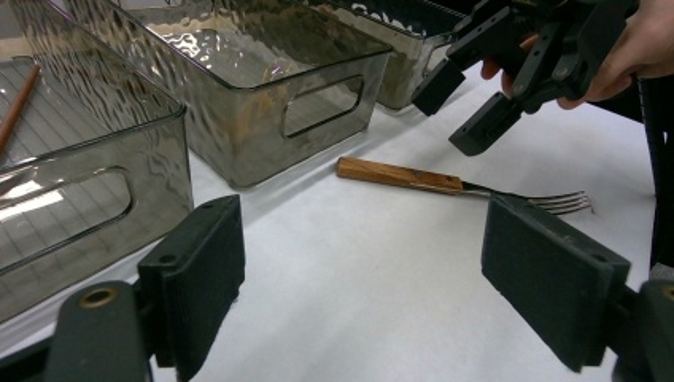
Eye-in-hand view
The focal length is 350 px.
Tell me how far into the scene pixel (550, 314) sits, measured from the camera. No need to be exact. I'd estimate 74 millimeters.
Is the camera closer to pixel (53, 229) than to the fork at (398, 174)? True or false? true
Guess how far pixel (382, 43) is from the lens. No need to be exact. It's 281 millimeters away.
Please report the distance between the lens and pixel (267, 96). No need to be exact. 198 millimeters or so.
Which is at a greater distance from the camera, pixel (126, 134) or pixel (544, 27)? Pixel (544, 27), by depth.
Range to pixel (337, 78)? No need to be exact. About 241 millimeters from the camera.
